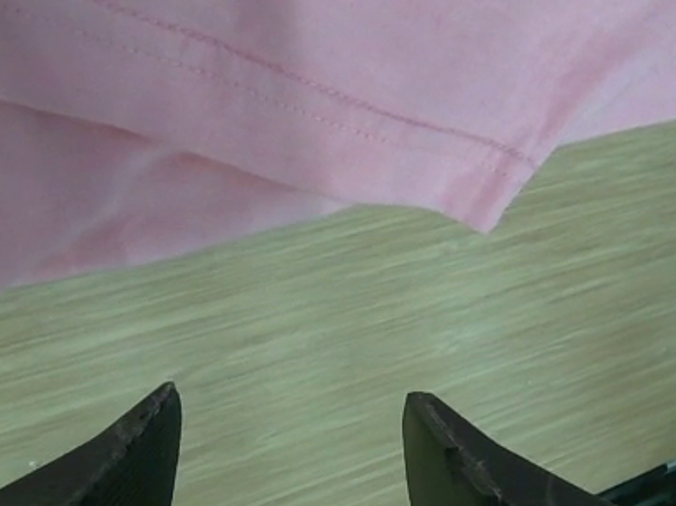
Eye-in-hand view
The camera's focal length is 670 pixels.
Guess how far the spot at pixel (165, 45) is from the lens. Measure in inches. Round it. 5
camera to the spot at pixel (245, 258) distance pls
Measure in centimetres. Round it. 19
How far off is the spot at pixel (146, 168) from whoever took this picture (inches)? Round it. 6
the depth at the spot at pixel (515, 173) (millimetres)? 197
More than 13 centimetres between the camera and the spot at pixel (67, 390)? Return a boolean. true
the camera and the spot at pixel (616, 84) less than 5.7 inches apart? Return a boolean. false
